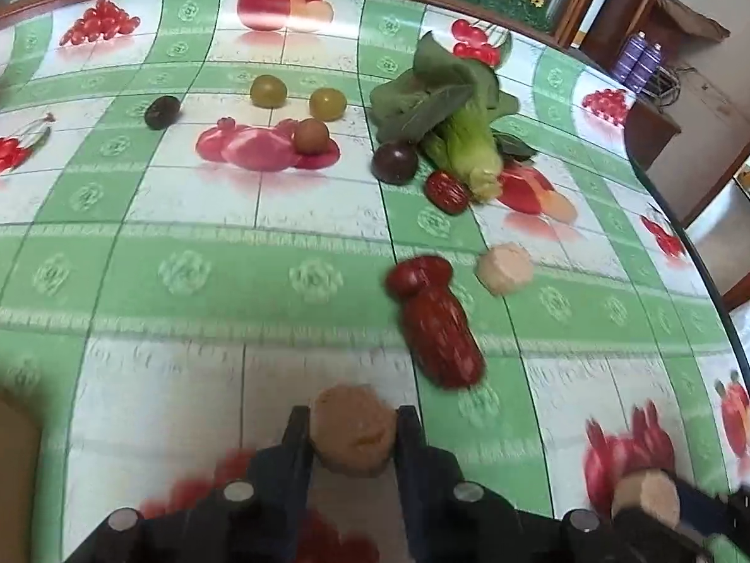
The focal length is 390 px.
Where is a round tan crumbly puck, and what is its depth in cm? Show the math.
Location: (355, 433)
Edges: (308, 429), (397, 432)
Size in pixels = √((397 − 308)² + (432 − 429)²) = 89 px
Actual size ≈ 2.4 cm
Distance = focal length × actual size / size in pixels = 390 × 2.4 / 89 = 10.5 cm
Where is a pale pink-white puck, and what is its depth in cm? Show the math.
Location: (504, 269)
Edges: (490, 247), (519, 289)
Size in pixels = √((519 − 490)² + (289 − 247)²) = 51 px
Actual size ≈ 2.5 cm
Distance = focal length × actual size / size in pixels = 390 × 2.5 / 51 = 19.1 cm
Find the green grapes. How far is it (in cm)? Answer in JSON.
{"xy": [269, 91], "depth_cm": 22.4}
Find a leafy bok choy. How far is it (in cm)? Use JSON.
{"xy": [452, 122], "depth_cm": 20.8}
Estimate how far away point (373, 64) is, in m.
0.30
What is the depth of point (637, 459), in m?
0.16
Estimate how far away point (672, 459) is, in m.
0.16
